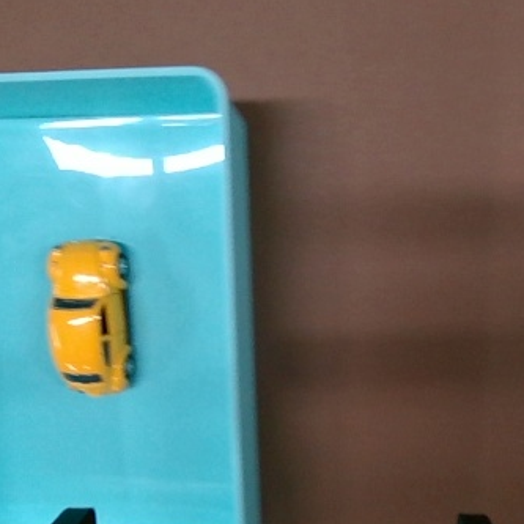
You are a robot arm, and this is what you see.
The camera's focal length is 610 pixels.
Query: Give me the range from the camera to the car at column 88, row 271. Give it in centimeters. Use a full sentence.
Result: The car at column 88, row 271 appears at a camera distance of 39.2 centimeters.
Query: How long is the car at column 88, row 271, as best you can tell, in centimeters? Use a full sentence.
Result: A ruler laid along the car at column 88, row 271 would read about 10.4 centimeters.
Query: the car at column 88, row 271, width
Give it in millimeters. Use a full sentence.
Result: Width-wise, the car at column 88, row 271 comes in at 49 millimeters.
